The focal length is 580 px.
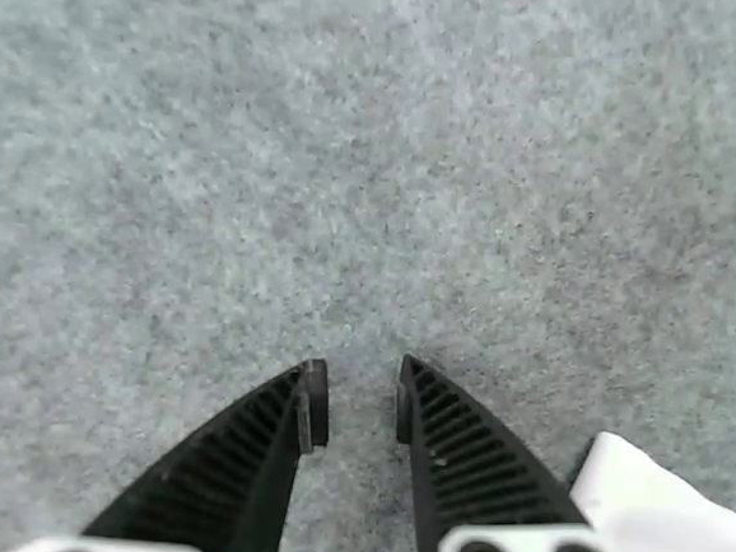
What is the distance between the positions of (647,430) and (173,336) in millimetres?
112

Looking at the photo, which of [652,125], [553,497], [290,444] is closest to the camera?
[553,497]

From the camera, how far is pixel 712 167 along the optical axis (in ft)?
0.44

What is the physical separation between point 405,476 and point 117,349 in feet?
0.23

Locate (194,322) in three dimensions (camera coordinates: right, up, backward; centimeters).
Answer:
(-3.8, -1.0, -12.6)

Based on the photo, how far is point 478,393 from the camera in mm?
135

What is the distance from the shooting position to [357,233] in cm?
12.8

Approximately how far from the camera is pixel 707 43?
13.2 cm

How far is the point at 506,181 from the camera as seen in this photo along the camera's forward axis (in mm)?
130

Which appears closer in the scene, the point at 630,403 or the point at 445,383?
the point at 445,383

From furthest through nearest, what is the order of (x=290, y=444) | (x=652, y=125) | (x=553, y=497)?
(x=652, y=125) > (x=290, y=444) > (x=553, y=497)

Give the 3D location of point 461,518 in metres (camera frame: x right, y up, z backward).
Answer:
(0.013, -0.034, -0.083)

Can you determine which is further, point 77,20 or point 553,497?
point 77,20

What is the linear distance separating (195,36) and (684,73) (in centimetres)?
10.7

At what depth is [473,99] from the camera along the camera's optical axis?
12.7cm

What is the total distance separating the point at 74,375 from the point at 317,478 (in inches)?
2.30

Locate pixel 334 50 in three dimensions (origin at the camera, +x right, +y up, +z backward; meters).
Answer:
(-0.007, 0.048, -0.123)

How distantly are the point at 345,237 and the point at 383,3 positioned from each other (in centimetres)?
5.0

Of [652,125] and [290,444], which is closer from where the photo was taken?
[290,444]

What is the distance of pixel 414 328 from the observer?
13.1 centimetres

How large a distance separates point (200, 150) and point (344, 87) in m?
0.03

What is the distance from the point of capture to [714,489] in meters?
0.14

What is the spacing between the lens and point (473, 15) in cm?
12.5
